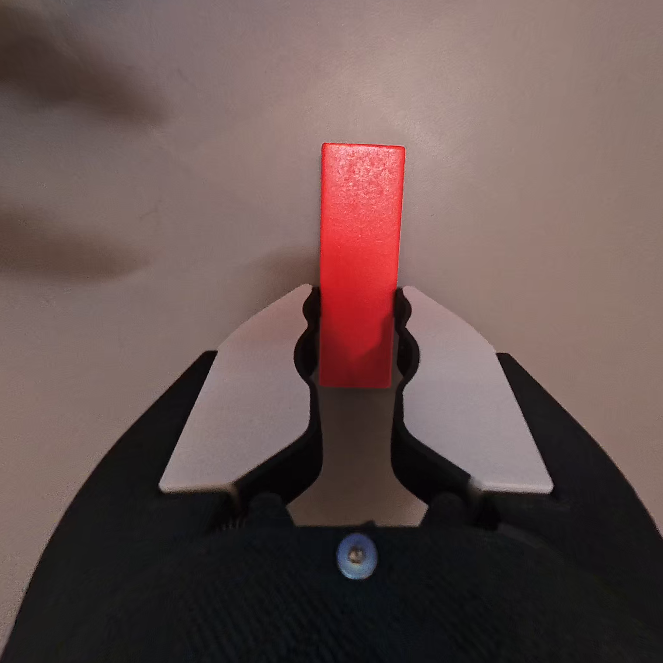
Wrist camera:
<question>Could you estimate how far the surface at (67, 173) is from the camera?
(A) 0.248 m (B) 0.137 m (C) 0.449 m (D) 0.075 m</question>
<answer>B</answer>
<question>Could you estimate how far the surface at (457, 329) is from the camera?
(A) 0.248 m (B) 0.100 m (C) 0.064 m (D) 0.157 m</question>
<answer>B</answer>
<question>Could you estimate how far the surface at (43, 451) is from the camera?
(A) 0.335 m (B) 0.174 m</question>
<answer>B</answer>
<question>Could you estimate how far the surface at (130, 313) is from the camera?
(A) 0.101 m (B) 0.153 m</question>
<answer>B</answer>
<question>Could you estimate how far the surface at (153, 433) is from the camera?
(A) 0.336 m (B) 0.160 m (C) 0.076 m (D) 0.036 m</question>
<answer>C</answer>
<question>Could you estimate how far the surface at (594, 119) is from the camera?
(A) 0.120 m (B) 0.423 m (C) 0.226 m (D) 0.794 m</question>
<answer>A</answer>
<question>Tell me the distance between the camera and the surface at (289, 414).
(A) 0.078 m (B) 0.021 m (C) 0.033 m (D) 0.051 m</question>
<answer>A</answer>
